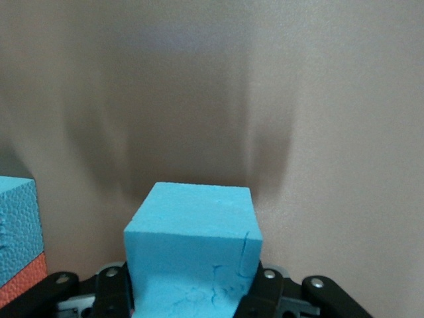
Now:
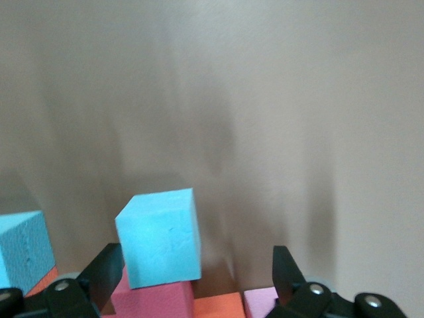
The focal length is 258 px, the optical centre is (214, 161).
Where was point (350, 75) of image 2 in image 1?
out of view
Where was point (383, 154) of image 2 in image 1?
out of view
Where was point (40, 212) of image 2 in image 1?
[32, 181]
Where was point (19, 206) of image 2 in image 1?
[4, 165]
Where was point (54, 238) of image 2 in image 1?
[46, 217]
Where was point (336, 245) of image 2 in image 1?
out of view
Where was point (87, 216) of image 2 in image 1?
[92, 198]
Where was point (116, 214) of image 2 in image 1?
[134, 203]
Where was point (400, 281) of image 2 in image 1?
out of view
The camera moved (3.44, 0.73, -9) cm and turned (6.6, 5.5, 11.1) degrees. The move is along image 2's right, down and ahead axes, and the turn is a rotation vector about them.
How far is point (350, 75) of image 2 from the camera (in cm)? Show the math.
Match in image 1: out of view, so can't triangulate
Depth by eye ≈ 24.6 cm
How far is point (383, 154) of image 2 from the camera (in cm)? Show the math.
Match in image 1: out of view, so can't triangulate
Depth by eye ≈ 26.1 cm
